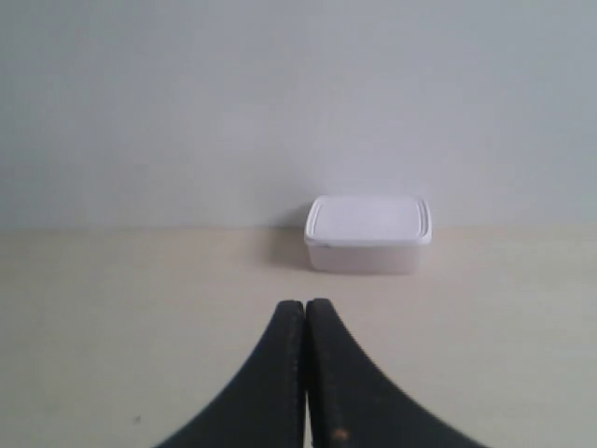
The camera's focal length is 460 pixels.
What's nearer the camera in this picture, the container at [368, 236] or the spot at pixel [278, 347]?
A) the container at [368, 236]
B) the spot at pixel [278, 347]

B

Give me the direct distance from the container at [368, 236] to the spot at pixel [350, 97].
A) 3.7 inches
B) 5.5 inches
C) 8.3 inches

C

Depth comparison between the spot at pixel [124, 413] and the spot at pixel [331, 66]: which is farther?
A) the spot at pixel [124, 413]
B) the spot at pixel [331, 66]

B

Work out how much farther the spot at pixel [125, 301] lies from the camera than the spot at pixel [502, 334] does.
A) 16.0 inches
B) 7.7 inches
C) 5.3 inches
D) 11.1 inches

C

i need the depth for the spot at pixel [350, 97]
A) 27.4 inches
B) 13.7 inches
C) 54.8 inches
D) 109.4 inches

A

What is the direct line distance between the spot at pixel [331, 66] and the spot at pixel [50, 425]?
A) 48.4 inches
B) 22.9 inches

B

